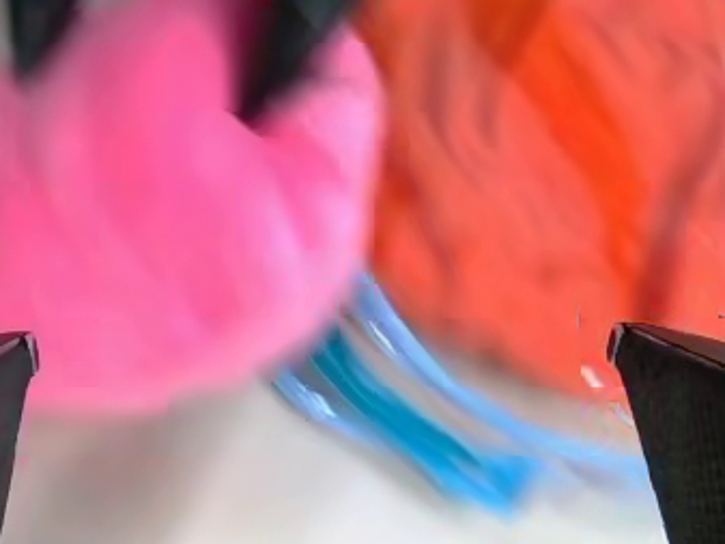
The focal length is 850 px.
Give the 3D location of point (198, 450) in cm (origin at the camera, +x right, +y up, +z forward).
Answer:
(-3.6, -4.0, 18.5)

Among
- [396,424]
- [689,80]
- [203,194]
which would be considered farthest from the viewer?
[689,80]

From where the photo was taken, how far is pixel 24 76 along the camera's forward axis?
0.134m

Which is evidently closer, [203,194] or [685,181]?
[203,194]

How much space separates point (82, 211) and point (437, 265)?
0.325 feet

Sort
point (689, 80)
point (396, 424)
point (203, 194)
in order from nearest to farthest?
1. point (203, 194)
2. point (396, 424)
3. point (689, 80)

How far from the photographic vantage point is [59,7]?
0.133 meters

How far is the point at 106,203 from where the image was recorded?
127 millimetres

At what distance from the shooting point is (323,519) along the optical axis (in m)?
0.192

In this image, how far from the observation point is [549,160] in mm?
234

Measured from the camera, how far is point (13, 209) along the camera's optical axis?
5.09 inches

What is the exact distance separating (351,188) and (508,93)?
0.109 metres

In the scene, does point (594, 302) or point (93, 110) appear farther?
point (594, 302)

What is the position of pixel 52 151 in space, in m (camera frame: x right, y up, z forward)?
(-0.048, 0.019, 0.128)

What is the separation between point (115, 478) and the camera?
0.569ft

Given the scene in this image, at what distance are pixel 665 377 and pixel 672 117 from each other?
0.186m

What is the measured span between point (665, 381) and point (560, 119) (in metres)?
0.156

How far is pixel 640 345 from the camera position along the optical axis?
0.100 meters

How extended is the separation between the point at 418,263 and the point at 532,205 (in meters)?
0.042

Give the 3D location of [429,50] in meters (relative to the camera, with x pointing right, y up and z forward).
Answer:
(0.017, 0.058, 0.225)

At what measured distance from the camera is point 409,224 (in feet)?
0.670

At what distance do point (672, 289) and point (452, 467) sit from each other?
0.286 ft

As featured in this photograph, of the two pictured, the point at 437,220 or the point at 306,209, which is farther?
the point at 437,220
